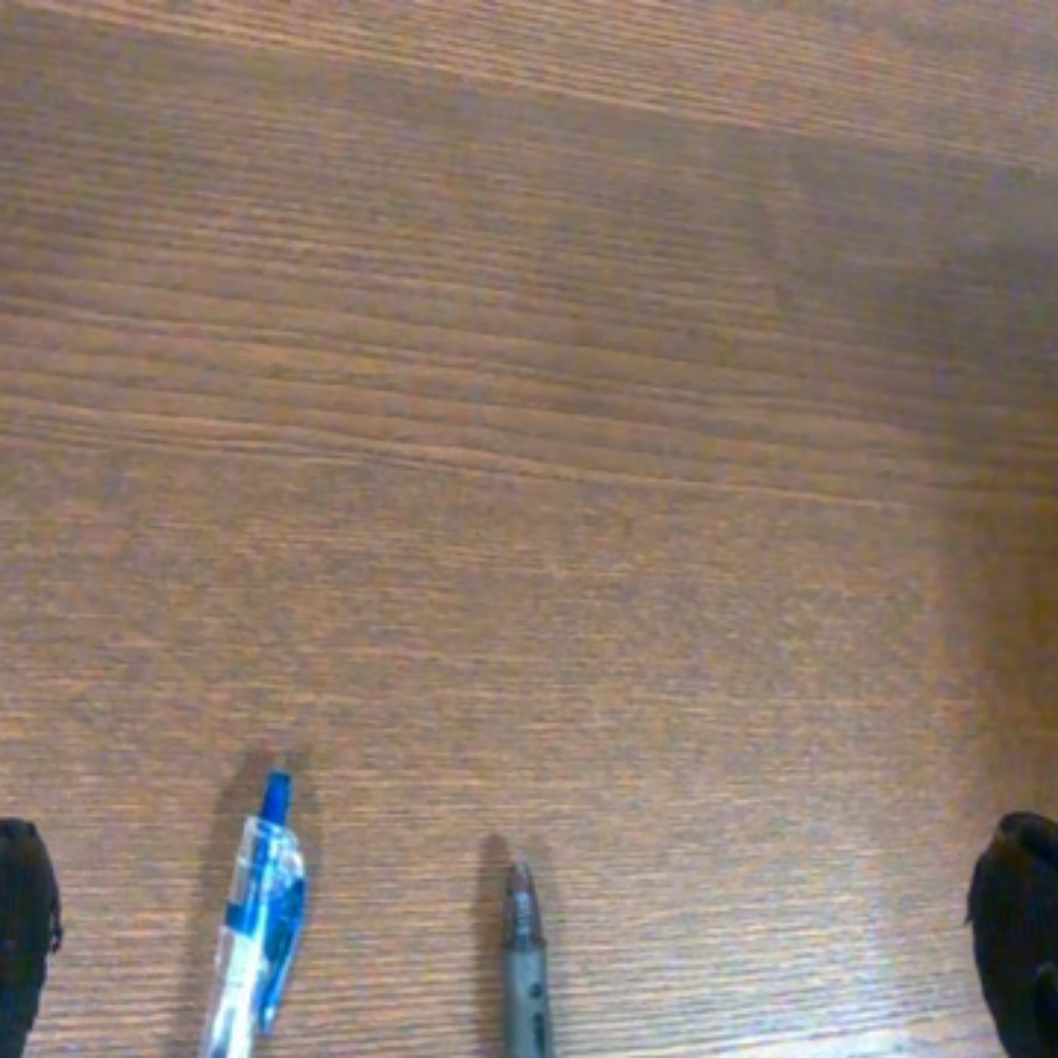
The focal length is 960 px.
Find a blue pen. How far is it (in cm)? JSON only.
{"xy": [263, 912], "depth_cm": 20.3}
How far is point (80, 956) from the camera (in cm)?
20.2
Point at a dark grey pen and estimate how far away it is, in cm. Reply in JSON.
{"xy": [524, 956], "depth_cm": 21.7}
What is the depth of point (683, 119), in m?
0.26
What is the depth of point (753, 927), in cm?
23.4
